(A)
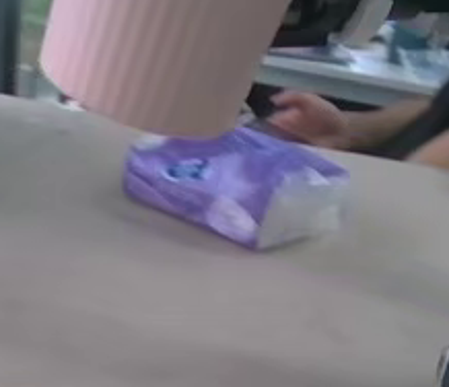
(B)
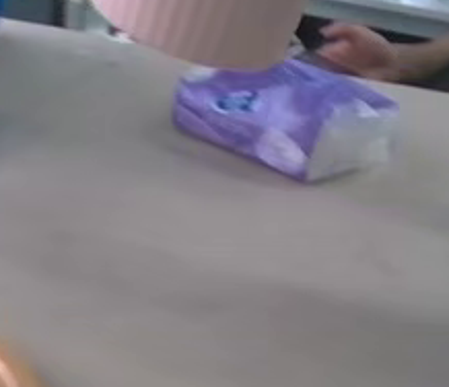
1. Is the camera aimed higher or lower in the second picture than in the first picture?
lower
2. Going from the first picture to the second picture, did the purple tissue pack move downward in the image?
no
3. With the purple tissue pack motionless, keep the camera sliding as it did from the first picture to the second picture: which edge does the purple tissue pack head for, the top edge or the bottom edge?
the top edge
